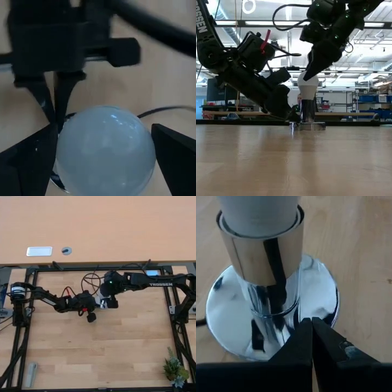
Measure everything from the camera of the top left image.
Input: From this vantage point, how far off is the spot at pixel (152, 134) (cm)? Leave out the unit.
Output: 10.6
Input: hey which is further back, the small white frosted pear-shaped lightbulb seen at (105, 147) or the spot at pixel (24, 108)
Output: spot at pixel (24, 108)
Input: Judging from the image, how far is the spot at pixel (172, 136) from the small white frosted pear-shaped lightbulb seen at (105, 147) (cm)? Leave out the unit.
Output: 3.3
Input: Is the gap between the camera and the spot at pixel (46, 168) smaller than 4 cm? Answer yes or no.
Output: No
Input: Is it the spot at pixel (172, 136) or the spot at pixel (18, 100) that's closer to the camera?
Output: spot at pixel (172, 136)
Input: Tell me the distance between the camera and the spot at pixel (104, 129). (in cm) Leave out the unit.
Output: 9.7
Input: The spot at pixel (150, 162) — depth (cm)? Leave out the unit.
Output: 9.7
